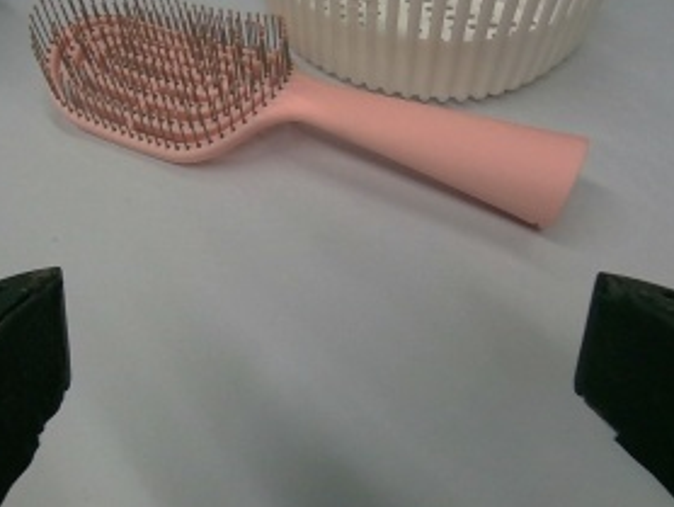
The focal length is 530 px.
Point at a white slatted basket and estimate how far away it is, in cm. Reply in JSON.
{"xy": [442, 27], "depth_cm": 18.4}
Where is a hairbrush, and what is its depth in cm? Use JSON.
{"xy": [173, 78], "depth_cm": 22.5}
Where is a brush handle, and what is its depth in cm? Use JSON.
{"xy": [505, 163], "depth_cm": 16.6}
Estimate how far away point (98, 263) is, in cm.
18.9
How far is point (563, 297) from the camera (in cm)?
16.1
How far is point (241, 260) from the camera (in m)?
0.183
